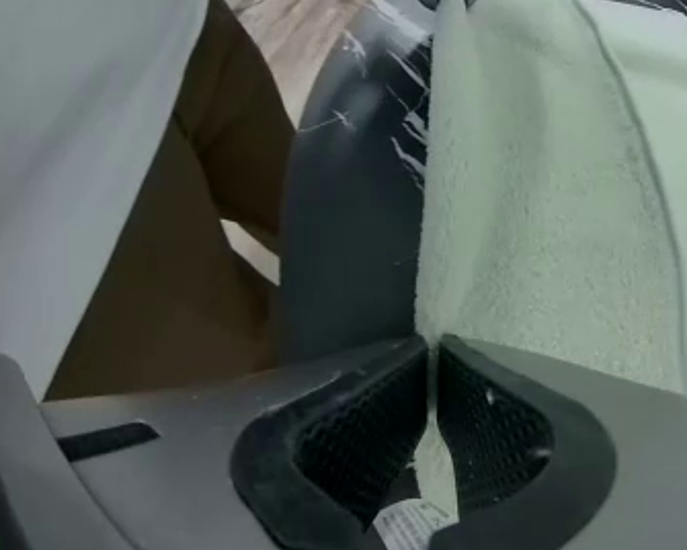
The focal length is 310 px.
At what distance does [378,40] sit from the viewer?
15.9 cm

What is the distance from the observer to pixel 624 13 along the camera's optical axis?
0.10 meters

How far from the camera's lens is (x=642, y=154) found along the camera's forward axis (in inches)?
3.87

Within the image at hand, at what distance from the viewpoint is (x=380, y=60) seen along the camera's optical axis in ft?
0.51

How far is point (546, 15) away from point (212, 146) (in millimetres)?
263

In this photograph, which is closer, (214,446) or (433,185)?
(214,446)

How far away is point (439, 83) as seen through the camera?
0.12 m

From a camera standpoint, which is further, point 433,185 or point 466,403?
point 433,185

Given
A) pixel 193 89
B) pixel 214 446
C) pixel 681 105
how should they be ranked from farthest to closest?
pixel 193 89, pixel 681 105, pixel 214 446

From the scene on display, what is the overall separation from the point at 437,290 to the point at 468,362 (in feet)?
0.11

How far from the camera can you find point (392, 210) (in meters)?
0.14

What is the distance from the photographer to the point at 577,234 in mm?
108

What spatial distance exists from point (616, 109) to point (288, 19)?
1444 mm

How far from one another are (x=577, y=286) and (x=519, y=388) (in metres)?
0.07

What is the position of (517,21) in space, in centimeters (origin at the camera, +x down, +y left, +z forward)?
(-13.7, -9.1, 11.3)

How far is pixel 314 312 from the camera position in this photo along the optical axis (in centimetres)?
13.9

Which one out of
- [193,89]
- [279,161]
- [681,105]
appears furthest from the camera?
[279,161]

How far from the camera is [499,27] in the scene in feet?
0.38

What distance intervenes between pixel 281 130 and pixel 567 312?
0.993 feet

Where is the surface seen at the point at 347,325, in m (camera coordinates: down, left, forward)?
(0.021, -0.001, 0.135)

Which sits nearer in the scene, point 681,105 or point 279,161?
point 681,105

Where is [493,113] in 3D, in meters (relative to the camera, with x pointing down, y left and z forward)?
(-0.073, -0.068, 0.118)
